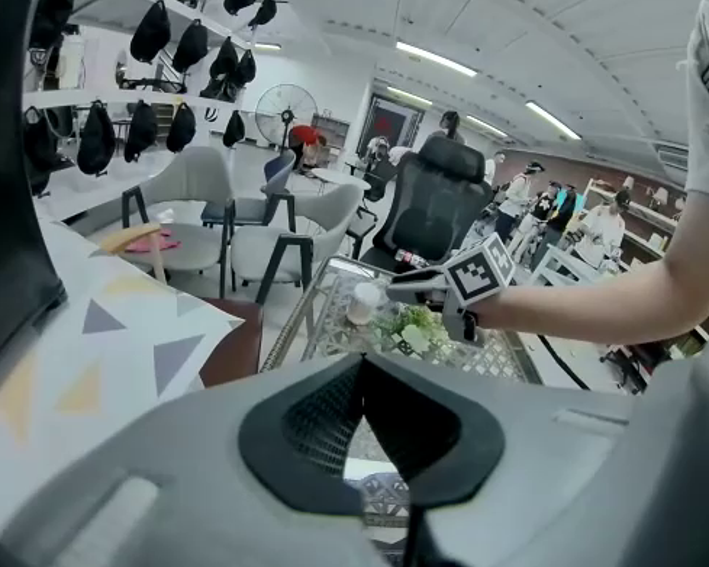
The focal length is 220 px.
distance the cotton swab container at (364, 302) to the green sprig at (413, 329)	129 mm
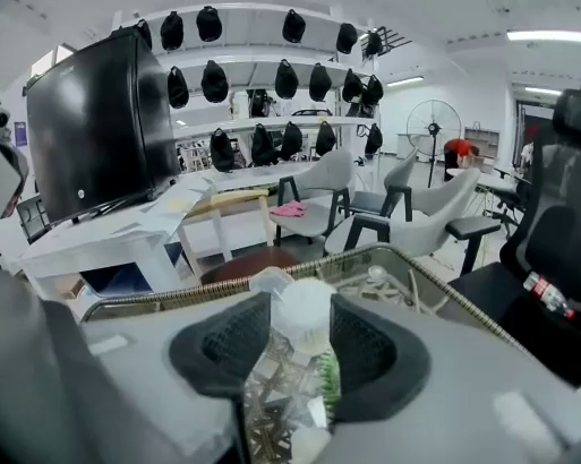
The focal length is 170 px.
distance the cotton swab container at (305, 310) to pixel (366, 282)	167 mm
